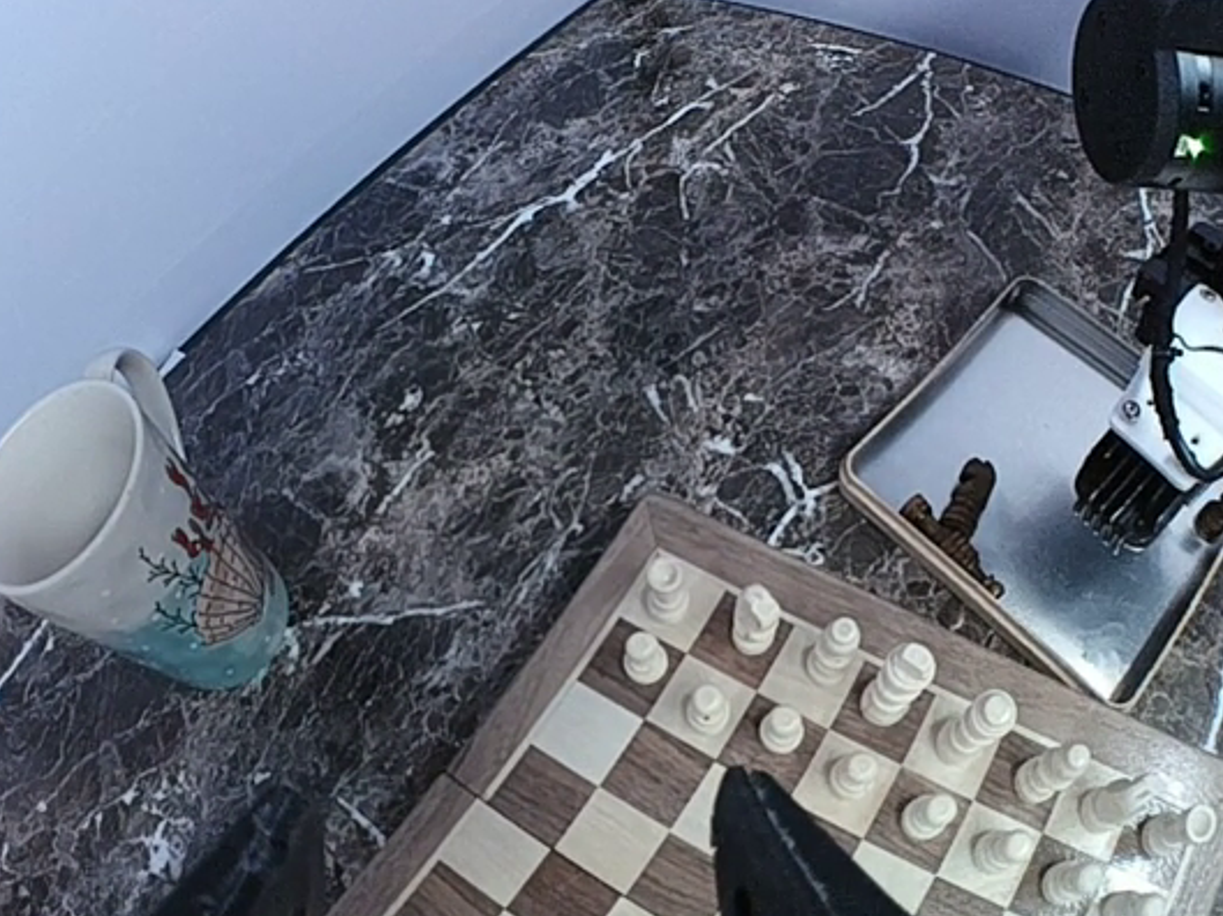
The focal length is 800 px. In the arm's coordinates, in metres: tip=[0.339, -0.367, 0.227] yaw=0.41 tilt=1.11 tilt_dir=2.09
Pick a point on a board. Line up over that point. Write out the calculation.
Board: pixel (562, 833)
Spot straight below the gripper: (640, 891)
Error right in the image ≈ -0.026 m
Error up in the image ≈ 0.023 m
Image right, in the arm's axes = (cos(yaw), sin(yaw)) = (cos(0.41), sin(0.41)) = (0.917, 0.399)
Image up, in the arm's axes = (-sin(yaw), cos(yaw)) = (-0.399, 0.917)
Move = error right × image right + error up × image up = -0.026 × (0.917, 0.399) + 0.023 × (-0.399, 0.917) = (-0.033, 0.011) m
New position = tip + move = (0.339, -0.367) + (-0.033, 0.011) = (0.306, -0.356) m
Length of the move = √((-0.033)² + 0.011²) = 0.035 m
Lined up before the move (within 0.02 m)? 0.035 ≥ 0.02, so no
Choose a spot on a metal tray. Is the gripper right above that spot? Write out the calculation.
Metal tray: pixel (1025, 389)
Spot straight below the gripper: (640, 891)
Error right in the image ≈ 0.212 m
Error up in the image ≈ 0.195 m
Image right, in the arm's axes = (cos(yaw), sin(yaw)) = (cos(0.41), sin(0.41)) = (0.917, 0.399)
Image up, in the arm's axes = (-sin(yaw), cos(yaw)) = (-0.399, 0.917)
Move = error right × image right + error up × image up = 0.212 × (0.917, 0.399) + 0.195 × (-0.399, 0.917) = (0.117, 0.263) m
New position = tip + move = (0.339, -0.367) + (0.117, 0.263) = (0.456, -0.104) m
Length of the move = √(0.117² + 0.263²) = 0.288 m
Lined up (within 0.02 m)? 0.288 ≥ 0.02, so no
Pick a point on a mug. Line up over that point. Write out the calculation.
Mug: pixel (128, 547)
Spot straight below the gripper: (640, 891)
Error right in the image ≈ -0.155 m
Error up in the image ≈ 0.102 m
Image right, in the arm's axes = (cos(yaw), sin(yaw)) = (cos(0.41), sin(0.41)) = (0.917, 0.399)
Image up, in the arm's axes = (-sin(yaw), cos(yaw)) = (-0.399, 0.917)
Move = error right × image right + error up × image up = -0.155 × (0.917, 0.399) + 0.102 × (-0.399, 0.917) = (-0.183, 0.032) m
New position = tip + move = (0.339, -0.367) + (-0.183, 0.032) = (0.156, -0.335) m
Length of the move = √((-0.183)² + 0.032²) = 0.186 m
Lined up before the move (within 0.02 m)? 0.186 ≥ 0.02, so no
